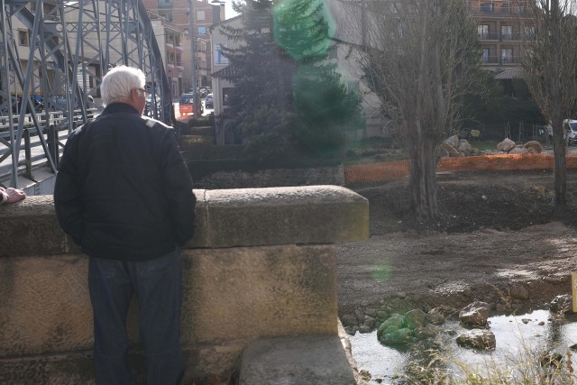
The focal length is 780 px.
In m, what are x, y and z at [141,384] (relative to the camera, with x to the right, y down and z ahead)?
(-0.75, 0.98, 4.05)

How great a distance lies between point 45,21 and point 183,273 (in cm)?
2204

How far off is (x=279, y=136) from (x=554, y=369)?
2485cm

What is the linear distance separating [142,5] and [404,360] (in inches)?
860

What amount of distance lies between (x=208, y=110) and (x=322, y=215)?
6388 cm

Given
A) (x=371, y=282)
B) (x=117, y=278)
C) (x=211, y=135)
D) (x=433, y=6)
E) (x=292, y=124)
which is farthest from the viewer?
(x=211, y=135)

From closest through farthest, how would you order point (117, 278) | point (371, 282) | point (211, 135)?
point (117, 278), point (371, 282), point (211, 135)

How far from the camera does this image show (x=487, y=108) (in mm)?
43227

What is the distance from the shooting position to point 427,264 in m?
16.1

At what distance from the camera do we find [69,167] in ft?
12.3

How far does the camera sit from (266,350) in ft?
12.9

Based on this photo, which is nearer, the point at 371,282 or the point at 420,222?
the point at 371,282

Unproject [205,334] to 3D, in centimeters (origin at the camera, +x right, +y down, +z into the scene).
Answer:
(-43, 74, 408)

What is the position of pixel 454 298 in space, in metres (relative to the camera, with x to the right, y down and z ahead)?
(2.99, 1.92, 13.75)

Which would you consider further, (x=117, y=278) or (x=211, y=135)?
(x=211, y=135)

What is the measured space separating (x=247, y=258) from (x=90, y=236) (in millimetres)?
787

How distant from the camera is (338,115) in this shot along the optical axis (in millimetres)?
29428

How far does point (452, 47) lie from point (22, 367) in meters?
18.8

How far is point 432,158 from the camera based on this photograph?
20801 millimetres

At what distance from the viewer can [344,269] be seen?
15763 millimetres

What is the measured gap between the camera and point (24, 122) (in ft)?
51.3

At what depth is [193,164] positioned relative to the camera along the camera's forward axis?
30432mm

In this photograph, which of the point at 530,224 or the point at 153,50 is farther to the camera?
the point at 153,50
